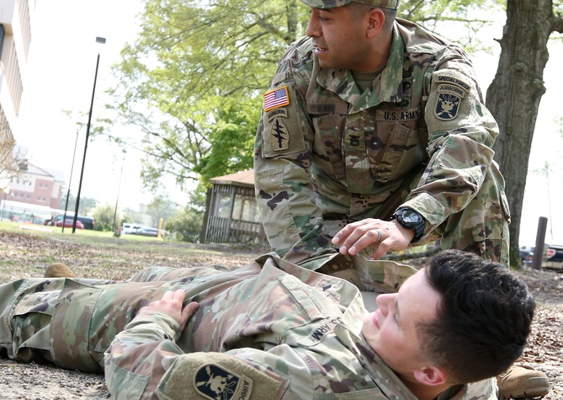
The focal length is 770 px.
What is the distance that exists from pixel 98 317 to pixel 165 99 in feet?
58.2

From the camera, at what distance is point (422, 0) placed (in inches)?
492

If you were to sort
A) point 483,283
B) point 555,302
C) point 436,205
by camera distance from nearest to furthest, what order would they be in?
point 483,283
point 436,205
point 555,302

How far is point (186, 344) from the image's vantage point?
2.73 metres

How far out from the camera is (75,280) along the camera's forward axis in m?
3.06

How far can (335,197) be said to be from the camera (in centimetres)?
381

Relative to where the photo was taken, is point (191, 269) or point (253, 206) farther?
point (253, 206)

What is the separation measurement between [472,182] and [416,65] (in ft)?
2.65

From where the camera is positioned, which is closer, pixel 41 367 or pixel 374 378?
pixel 374 378

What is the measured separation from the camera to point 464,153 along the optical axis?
3.11 m

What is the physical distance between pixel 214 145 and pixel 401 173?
26404 millimetres

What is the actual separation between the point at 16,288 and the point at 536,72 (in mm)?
9483

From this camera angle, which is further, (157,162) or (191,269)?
(157,162)

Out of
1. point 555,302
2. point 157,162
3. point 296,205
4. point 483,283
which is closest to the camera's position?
point 483,283

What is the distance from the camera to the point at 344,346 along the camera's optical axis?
93.6 inches

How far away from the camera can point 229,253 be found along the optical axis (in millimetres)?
17410

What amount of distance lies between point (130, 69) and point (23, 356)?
14553 millimetres

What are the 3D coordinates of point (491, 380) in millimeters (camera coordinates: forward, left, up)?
(2749, -737, -633)

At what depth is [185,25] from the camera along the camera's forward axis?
13.6 m

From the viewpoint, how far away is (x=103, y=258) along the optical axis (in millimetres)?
11419

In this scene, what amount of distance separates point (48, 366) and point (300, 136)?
157 cm

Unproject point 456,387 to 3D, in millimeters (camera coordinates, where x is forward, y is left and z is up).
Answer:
(2506, -561, -603)

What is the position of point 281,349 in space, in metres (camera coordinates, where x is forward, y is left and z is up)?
(2.30, 0.00, -0.44)
